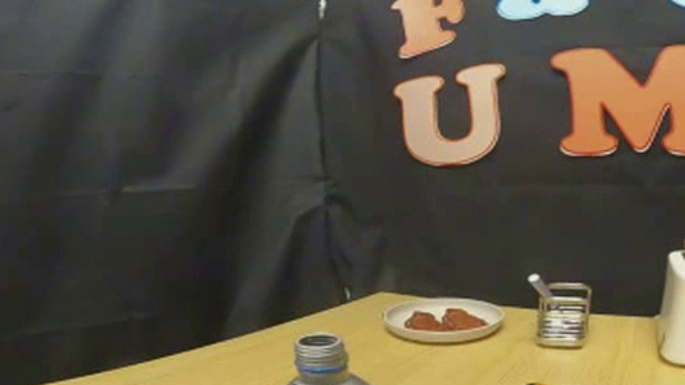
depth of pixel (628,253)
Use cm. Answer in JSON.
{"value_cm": 76.5}
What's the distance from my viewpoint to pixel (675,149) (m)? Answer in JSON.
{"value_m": 0.688}
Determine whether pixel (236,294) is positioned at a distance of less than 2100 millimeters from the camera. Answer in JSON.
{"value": true}
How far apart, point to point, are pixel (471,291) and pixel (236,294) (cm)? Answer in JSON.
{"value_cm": 71.3}
